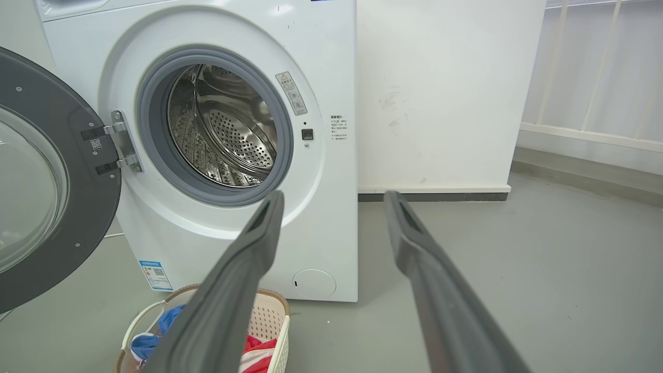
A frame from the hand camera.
Of pixel (x=66, y=23) and pixel (x=471, y=136), the one sitting further away is pixel (x=471, y=136).
The z-distance from the camera to pixel (x=81, y=246) is 51 centimeters.
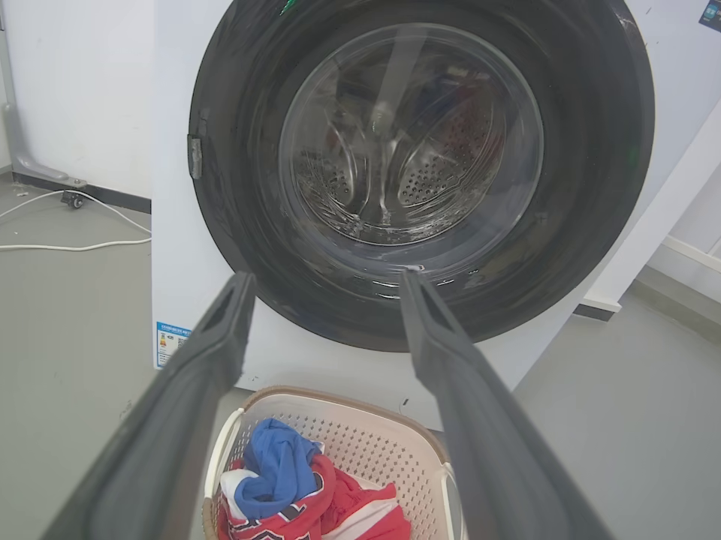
Of pixel (x=353, y=295) and pixel (x=622, y=473), the one sitting further away is pixel (x=622, y=473).
The z-distance from the camera to pixel (x=249, y=211) is 44 centimeters.
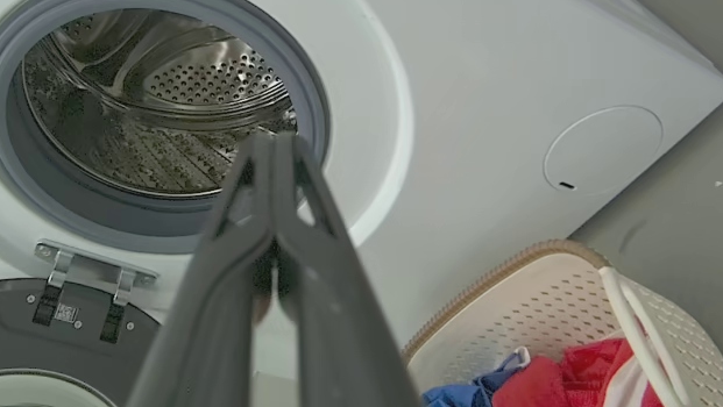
The z-distance from the camera to pixel (x=587, y=263) is 54 centimeters.
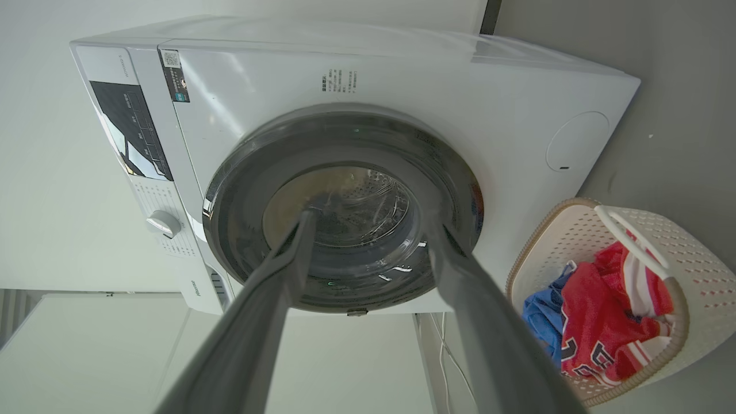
The z-distance from the camera to pixel (x=356, y=95) is 39 centimeters.
